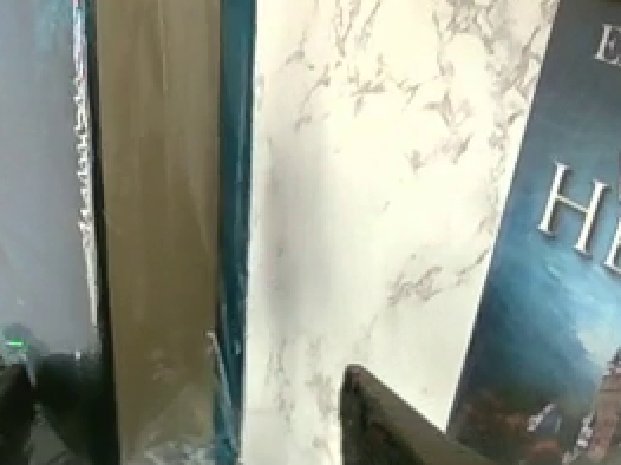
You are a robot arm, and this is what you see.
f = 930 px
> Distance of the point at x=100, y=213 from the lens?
Maybe 11.1 centimeters.
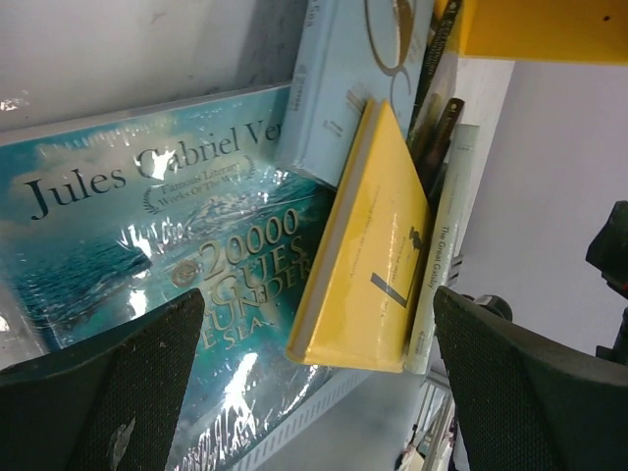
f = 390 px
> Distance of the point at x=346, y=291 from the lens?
Maybe 21.2 centimeters.
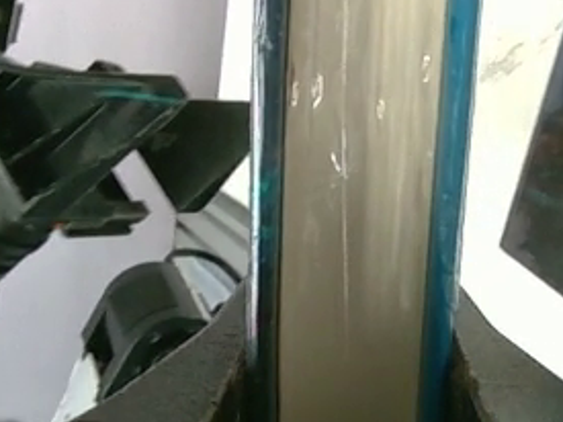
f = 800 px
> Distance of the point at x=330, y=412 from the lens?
Maybe 9.2 centimeters.
